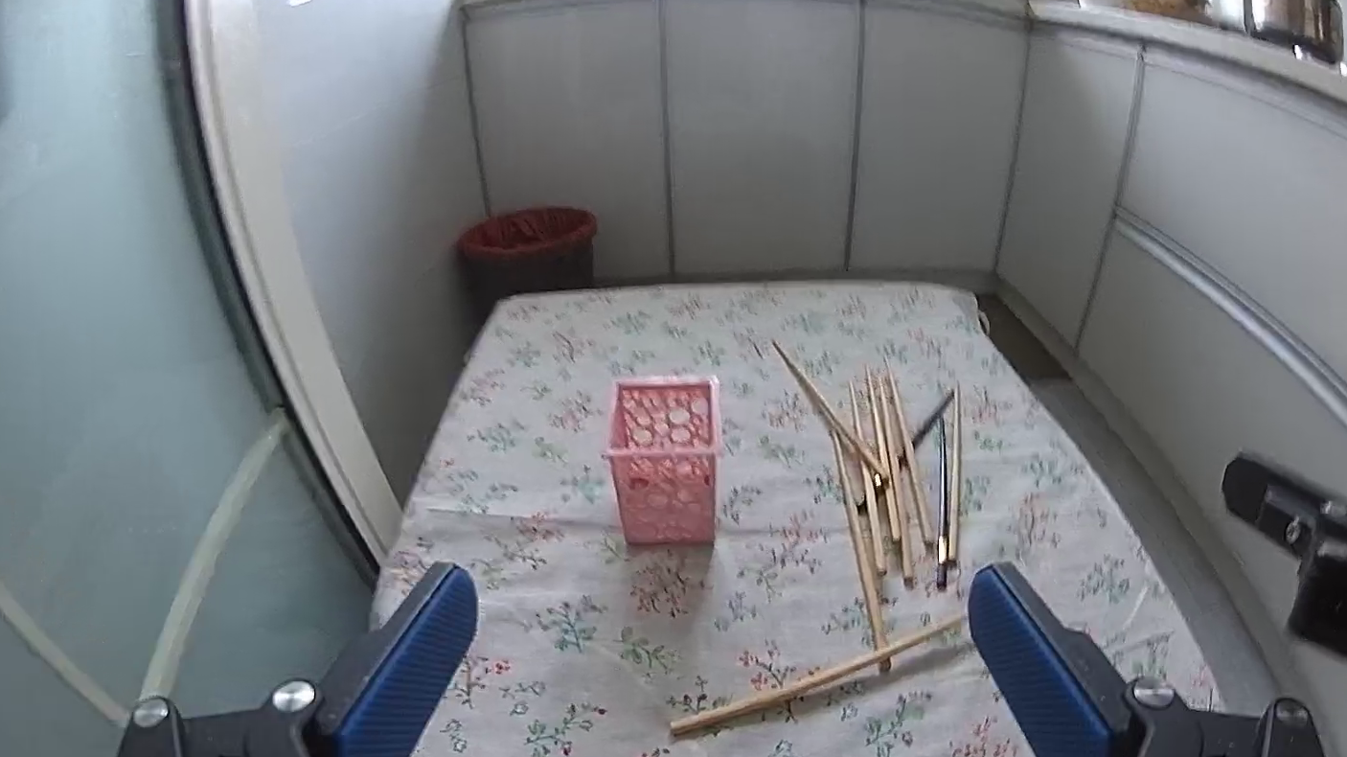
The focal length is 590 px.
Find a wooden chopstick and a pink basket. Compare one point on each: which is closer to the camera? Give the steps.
Wooden chopstick: pixel (866, 454), depth ≈ 47.6 cm
Pink basket: pixel (674, 489), depth ≈ 38.7 cm
Compare the depths: 38.7 < 47.6
Closer: pink basket
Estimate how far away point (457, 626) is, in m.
0.096
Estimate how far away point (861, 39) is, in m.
1.006
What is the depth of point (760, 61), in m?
1.026
